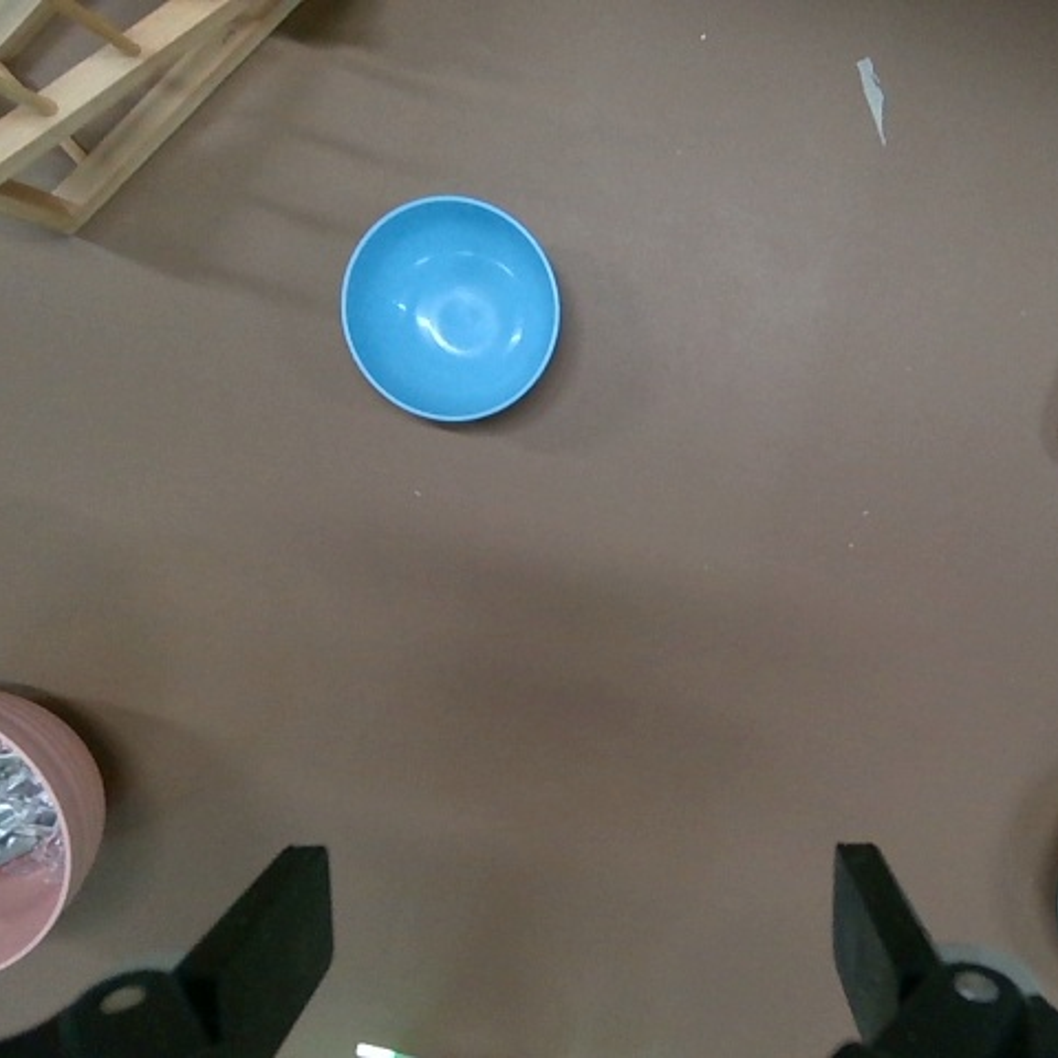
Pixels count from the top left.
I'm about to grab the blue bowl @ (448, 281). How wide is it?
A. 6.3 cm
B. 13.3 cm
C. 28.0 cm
B.

